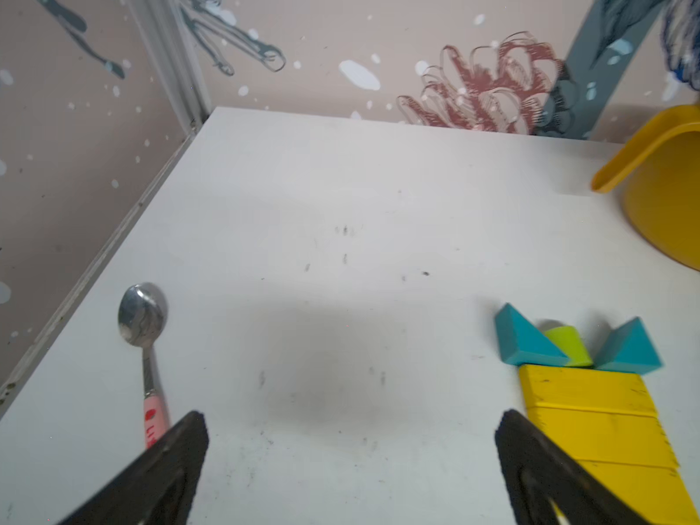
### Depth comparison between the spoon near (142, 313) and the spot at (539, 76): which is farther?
The spot at (539, 76).

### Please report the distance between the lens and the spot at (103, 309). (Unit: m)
About 0.273 m.

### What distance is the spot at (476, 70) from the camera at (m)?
About 0.421 m.

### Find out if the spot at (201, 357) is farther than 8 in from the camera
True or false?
True.

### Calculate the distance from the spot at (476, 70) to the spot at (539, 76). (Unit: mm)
About 89 mm.

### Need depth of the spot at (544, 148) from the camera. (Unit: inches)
About 16.8 in.

